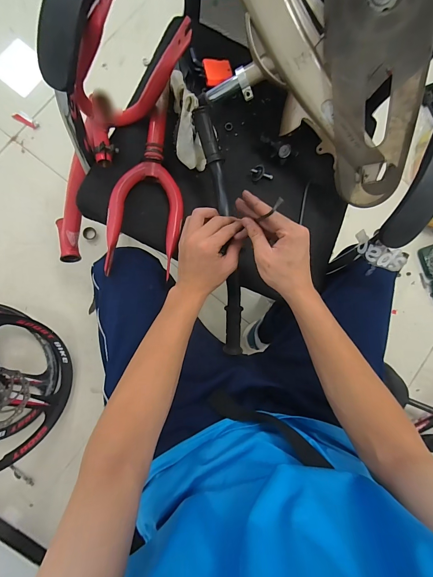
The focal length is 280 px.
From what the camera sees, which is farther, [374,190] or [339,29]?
[374,190]

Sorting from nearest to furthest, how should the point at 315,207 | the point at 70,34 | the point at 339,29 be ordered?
the point at 70,34
the point at 339,29
the point at 315,207

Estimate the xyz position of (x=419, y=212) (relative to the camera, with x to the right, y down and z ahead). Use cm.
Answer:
(26.7, -10.0, 37.3)

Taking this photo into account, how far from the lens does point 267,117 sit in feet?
1.812

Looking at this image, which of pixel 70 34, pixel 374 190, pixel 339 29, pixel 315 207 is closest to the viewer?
pixel 70 34

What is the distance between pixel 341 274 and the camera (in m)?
0.524

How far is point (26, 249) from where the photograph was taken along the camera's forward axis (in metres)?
0.925

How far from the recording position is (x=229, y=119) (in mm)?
542

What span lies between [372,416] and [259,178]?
1.363 ft

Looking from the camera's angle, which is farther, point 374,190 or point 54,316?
point 54,316

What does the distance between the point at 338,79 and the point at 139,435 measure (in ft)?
1.745

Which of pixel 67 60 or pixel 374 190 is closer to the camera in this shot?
pixel 67 60

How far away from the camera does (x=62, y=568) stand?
0.206m

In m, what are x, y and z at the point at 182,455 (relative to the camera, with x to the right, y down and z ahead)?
(-0.050, 0.243, 0.415)

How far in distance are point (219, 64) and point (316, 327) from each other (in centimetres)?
50.4

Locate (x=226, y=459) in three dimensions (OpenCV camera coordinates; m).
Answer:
(0.013, 0.230, 0.382)

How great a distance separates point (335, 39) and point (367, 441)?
1.726 feet

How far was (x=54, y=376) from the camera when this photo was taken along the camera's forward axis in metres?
0.859

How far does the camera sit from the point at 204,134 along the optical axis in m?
0.442

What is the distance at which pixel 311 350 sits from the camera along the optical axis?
1.247ft

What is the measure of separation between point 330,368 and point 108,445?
26.9 cm

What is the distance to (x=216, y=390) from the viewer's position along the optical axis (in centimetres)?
45.5

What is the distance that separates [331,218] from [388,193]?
0.101 meters
